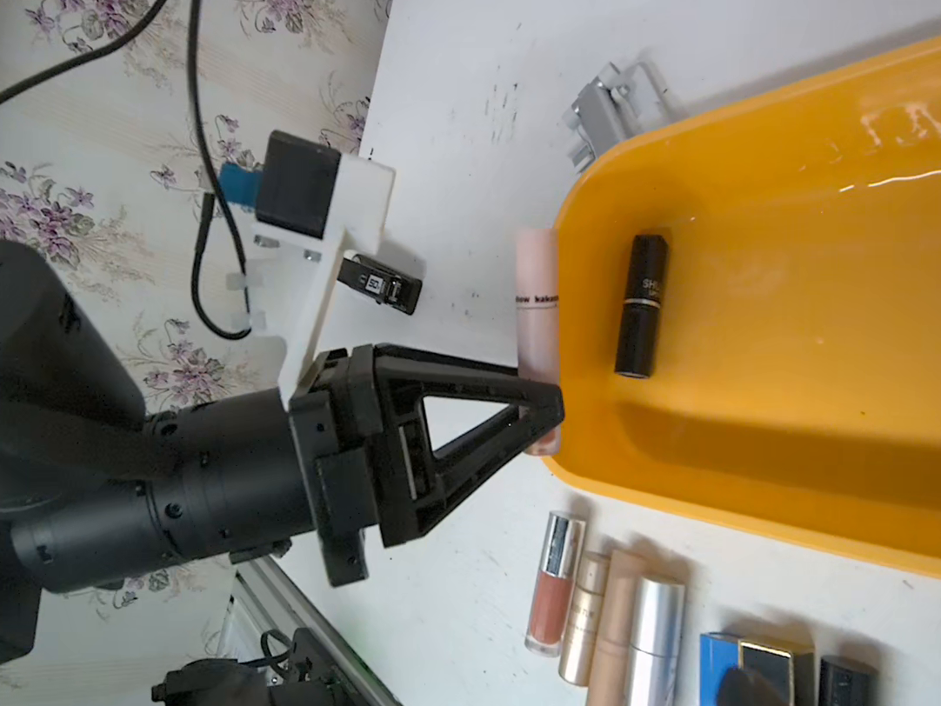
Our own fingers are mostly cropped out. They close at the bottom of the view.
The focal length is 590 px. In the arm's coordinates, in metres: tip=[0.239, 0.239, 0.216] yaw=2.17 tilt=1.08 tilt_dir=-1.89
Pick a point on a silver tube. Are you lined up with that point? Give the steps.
Silver tube: pixel (651, 665)
Spot straight below the gripper: (895, 634)
Error right in the image ≈ -0.099 m
Error up in the image ≈ -0.018 m
Image right, in the arm's axes = (cos(yaw), sin(yaw)) = (cos(2.17), sin(2.17)) = (-0.564, 0.826)
Image up, in the arm's axes = (-sin(yaw), cos(yaw)) = (-0.826, -0.564)
Move = error right × image right + error up × image up = -0.099 × (-0.564, 0.826) + (-0.018) × (-0.826, -0.564) = (0.071, -0.072) m
New position = tip + move = (0.239, 0.239) + (0.071, -0.072) = (0.310, 0.167) m
Distance to move = √(0.071² + (-0.072)²) = 0.101 m
Lined up (within 0.02 m)? 0.101 ≥ 0.02, so no
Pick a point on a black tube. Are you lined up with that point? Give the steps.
Black tube: pixel (846, 702)
Spot straight below the gripper: (895, 634)
Error right in the image ≈ -0.015 m
Error up in the image ≈ -0.022 m
Image right, in the arm's axes = (cos(yaw), sin(yaw)) = (cos(2.17), sin(2.17)) = (-0.564, 0.826)
Image up, in the arm's axes = (-sin(yaw), cos(yaw)) = (-0.826, -0.564)
Move = error right × image right + error up × image up = -0.015 × (-0.564, 0.826) + (-0.022) × (-0.826, -0.564) = (0.027, 0.000) m
New position = tip + move = (0.239, 0.239) + (0.027, 0.000) = (0.266, 0.239) m
Distance to move = √(0.027² + 0.000²) = 0.027 m
Lined up (within 0.02 m)? 0.027 ≥ 0.02, so no
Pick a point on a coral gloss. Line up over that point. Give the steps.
Coral gloss: pixel (553, 583)
Spot straight below the gripper: (895, 634)
Error right in the image ≈ -0.161 m
Error up in the image ≈ 0.016 m
Image right, in the arm's axes = (cos(yaw), sin(yaw)) = (cos(2.17), sin(2.17)) = (-0.564, 0.826)
Image up, in the arm's axes = (-sin(yaw), cos(yaw)) = (-0.826, -0.564)
Move = error right × image right + error up × image up = -0.161 × (-0.564, 0.826) + 0.016 × (-0.826, -0.564) = (0.078, -0.142) m
New position = tip + move = (0.239, 0.239) + (0.078, -0.142) = (0.317, 0.097) m
Distance to move = √(0.078² + (-0.142)²) = 0.162 m
Lined up before moving (within 0.02 m)? 0.162 ≥ 0.02, so no
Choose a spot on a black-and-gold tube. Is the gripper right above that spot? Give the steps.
Black-and-gold tube: pixel (773, 656)
Spot straight below the gripper: (895, 634)
Error right in the image ≈ -0.039 m
Error up in the image ≈ -0.009 m
Image right, in the arm's axes = (cos(yaw), sin(yaw)) = (cos(2.17), sin(2.17)) = (-0.564, 0.826)
Image up, in the arm's axes = (-sin(yaw), cos(yaw)) = (-0.826, -0.564)
Move = error right × image right + error up × image up = -0.039 × (-0.564, 0.826) + (-0.009) × (-0.826, -0.564) = (0.029, -0.027) m
New position = tip + move = (0.239, 0.239) + (0.029, -0.027) = (0.268, 0.212) m
Distance to move = √(0.029² + (-0.027)²) = 0.040 m
Lined up (within 0.02 m)? 0.040 ≥ 0.02, so no
